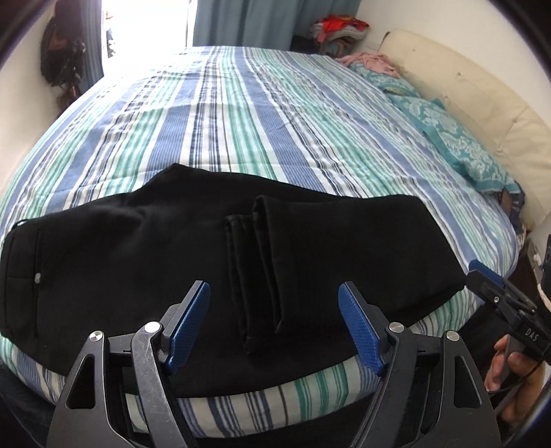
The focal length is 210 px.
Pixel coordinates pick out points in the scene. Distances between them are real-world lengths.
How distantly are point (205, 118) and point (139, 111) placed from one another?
18.1cm

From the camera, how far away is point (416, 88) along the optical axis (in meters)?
0.909

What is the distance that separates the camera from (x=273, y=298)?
0.169 metres

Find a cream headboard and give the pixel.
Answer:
(458, 92)

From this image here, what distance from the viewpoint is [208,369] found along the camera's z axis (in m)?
0.136

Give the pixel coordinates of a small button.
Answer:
[37,276]

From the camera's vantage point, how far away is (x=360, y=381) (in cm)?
15.4

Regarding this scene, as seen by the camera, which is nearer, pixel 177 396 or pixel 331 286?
pixel 177 396

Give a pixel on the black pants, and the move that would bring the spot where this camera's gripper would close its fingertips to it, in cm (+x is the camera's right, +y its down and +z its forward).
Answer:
(172, 269), offset (-9.1, 0.2, 4.5)

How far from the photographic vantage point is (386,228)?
9.29 inches

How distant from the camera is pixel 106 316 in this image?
13.5 cm

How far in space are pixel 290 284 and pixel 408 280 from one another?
0.459ft

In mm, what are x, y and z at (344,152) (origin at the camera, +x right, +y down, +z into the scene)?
(144, -154, 394)

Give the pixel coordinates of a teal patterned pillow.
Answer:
(454, 137)

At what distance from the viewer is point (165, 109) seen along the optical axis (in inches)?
15.35

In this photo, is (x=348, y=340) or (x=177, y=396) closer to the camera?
(x=177, y=396)

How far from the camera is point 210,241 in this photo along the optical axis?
20.0 centimetres

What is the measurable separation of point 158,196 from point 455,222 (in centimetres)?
54.2

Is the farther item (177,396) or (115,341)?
(177,396)

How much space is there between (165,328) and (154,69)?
1028 millimetres

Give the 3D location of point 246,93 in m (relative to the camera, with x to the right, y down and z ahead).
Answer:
(-0.075, -0.377, 0.508)

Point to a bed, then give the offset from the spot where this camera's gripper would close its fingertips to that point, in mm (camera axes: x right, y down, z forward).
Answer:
(275, 114), offset (7, -299, 313)
